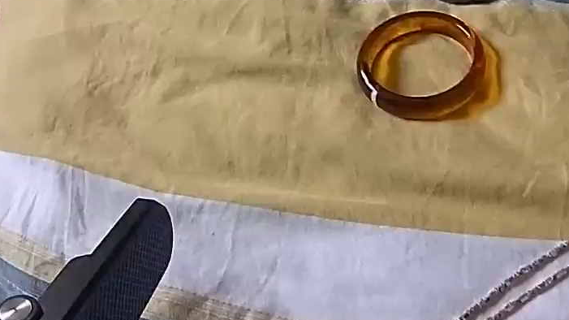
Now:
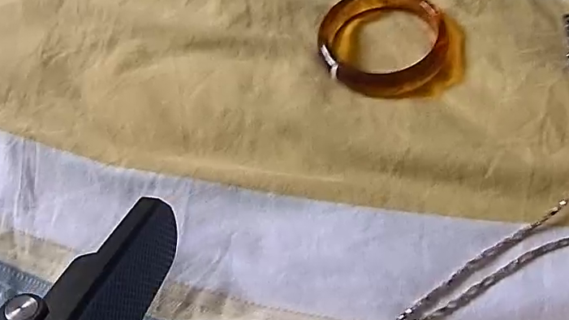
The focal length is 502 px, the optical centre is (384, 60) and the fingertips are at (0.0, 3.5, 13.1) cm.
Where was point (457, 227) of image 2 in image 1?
[495, 246]
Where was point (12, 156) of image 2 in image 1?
[61, 184]
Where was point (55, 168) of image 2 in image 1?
[104, 195]
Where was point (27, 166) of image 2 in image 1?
[76, 193]
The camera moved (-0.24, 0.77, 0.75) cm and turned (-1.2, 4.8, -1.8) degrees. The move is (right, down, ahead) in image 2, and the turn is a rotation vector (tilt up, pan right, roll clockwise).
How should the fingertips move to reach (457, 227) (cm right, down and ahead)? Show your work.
Match in image 1: (495, 246)
Lens distortion: too large to triangulate
Depth: about 21.4 cm
Right of the camera: about 3.3 cm
Down from the camera: about 7.5 cm
Offset = (right, down, depth) - fingertips = (3.3, 7.5, 21.4) - (0.0, 3.5, 13.1) = (3.3, 4.0, 8.3) cm
Between the fingers? no
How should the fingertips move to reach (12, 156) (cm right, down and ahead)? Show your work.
Match in image 1: (61, 184)
Lens distortion: too large to triangulate
Depth: about 23.2 cm
Right of the camera: about -22.0 cm
Down from the camera: about 5.7 cm
Offset = (right, down, depth) - fingertips = (-22.0, 5.7, 23.2) - (0.0, 3.5, 13.1) = (-22.0, 2.2, 10.1) cm
Between the fingers? no
